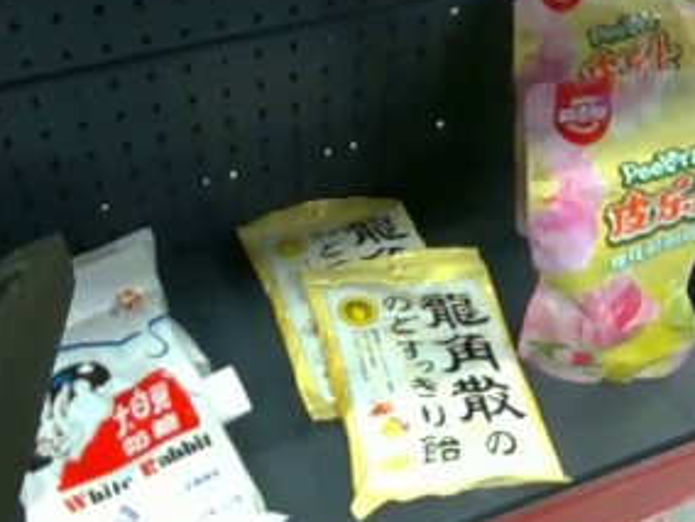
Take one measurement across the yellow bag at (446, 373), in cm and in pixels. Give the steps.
True size ≈ 12.1 cm
Edge pixels: (335, 396), (515, 359)
Size in pixels = sqrt((515 - 335)^2 + (396 - 359)^2) = 184 px
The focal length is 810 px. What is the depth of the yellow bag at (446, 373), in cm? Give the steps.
Distance = focal length * true size / size in pixels = 810 * 12.1 / 184 = 53.3 cm
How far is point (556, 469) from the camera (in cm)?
48.5
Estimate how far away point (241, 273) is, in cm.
59.6
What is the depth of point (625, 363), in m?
0.525
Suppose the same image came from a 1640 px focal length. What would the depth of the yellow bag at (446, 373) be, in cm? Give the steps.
Distance = focal length * true size / size in pixels = 1640 * 12.1 / 184 = 107.8 cm
